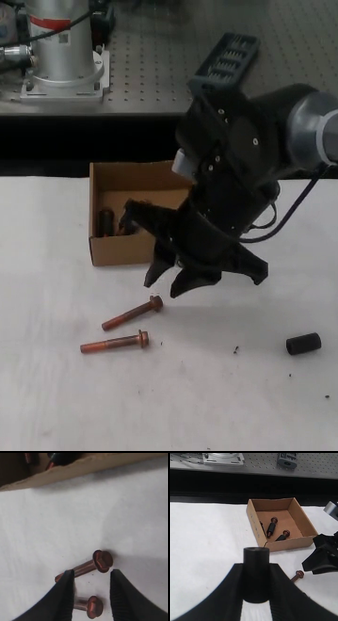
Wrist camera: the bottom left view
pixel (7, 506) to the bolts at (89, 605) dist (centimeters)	13.8
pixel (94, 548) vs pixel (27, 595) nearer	pixel (94, 548)
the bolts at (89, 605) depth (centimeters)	16.5
